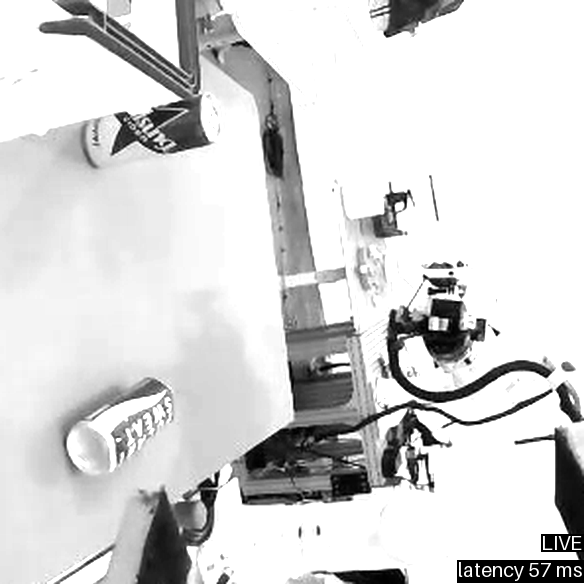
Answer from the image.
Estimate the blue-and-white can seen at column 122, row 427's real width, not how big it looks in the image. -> 53mm.
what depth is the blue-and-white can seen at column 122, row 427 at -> 611mm.
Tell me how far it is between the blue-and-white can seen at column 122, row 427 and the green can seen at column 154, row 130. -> 285mm.
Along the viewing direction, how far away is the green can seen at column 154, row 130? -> 666mm.
